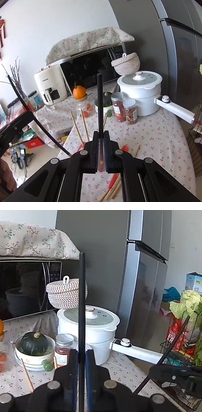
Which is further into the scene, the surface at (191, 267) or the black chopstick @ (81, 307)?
The surface at (191, 267).
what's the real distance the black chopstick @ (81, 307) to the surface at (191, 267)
3018mm.
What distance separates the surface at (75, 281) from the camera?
592mm.
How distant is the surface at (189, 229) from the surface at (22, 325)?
3126mm.
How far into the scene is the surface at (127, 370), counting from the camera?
584mm.
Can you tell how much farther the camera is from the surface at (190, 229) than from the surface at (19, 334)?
1671mm.
